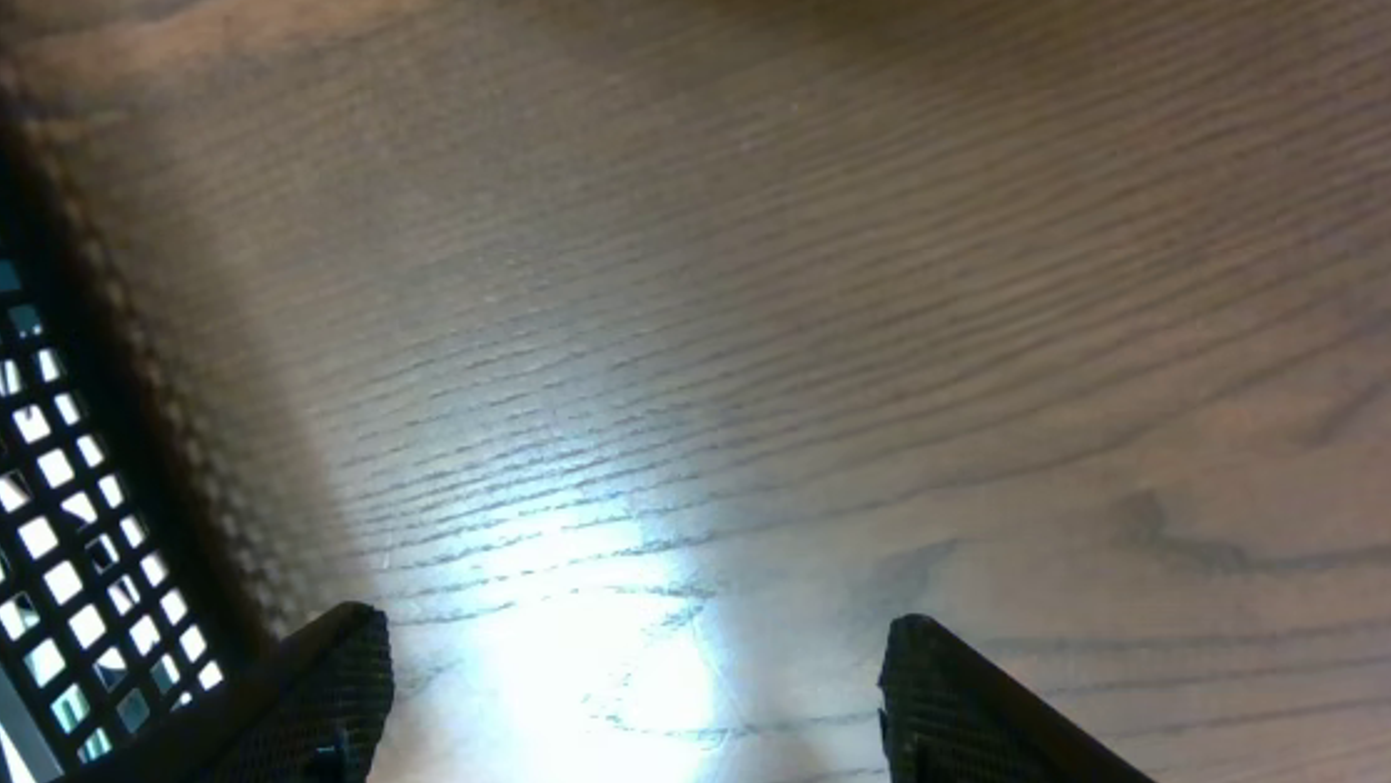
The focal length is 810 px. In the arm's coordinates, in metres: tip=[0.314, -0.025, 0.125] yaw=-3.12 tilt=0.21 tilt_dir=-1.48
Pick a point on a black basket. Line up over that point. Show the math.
Black basket: at (3, 457)
Going straight down, the gripper lands at: (640, 395)
Offset right in the image: about -0.146 m
Offset up in the image: about -0.005 m
Image right, in the arm's axes = (cos(yaw), sin(yaw)) = (cos(-3.12), sin(-3.12)) = (-1.000, -0.022)
Image up, in the arm's axes = (-sin(yaw), cos(yaw)) = (0.022, -1.000)
Move = offset right * image right + offset up * image up = -0.146 * (-1.000, -0.022) + (-0.005) * (0.022, -1.000) = (0.146, 0.008) m
New position = tip + move = (0.314, -0.025) + (0.146, 0.008) = (0.460, -0.017) m
Length of the move = sqrt(0.146^2 + 0.008^2) = 0.146 m
Lined up before moving (within 0.02 m)? 0.146 >= 0.02, so no
